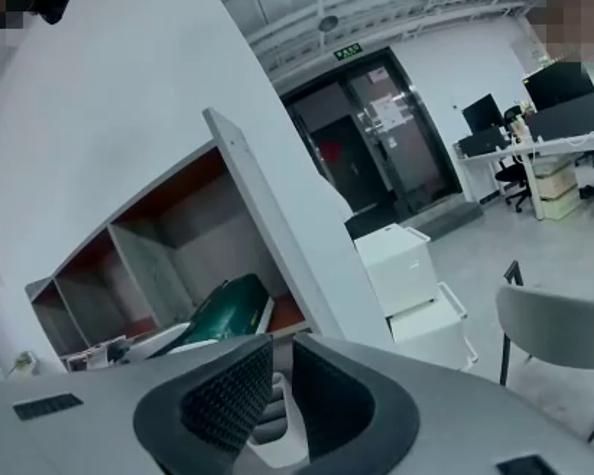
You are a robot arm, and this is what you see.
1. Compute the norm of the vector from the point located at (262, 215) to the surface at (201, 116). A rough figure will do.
They're about 283 millimeters apart.
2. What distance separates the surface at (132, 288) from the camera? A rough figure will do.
The depth is 491 millimeters.
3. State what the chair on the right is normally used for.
A chair is normally used for sitting on.
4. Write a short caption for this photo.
Tilted gripper view of an office with open cubbies
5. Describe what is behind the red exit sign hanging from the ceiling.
The sign hanging from the ceiling is green, not red, and behind it are the ceiling and the top of a dark-framed glass doorway.
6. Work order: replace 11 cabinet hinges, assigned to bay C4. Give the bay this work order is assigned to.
Bay C4
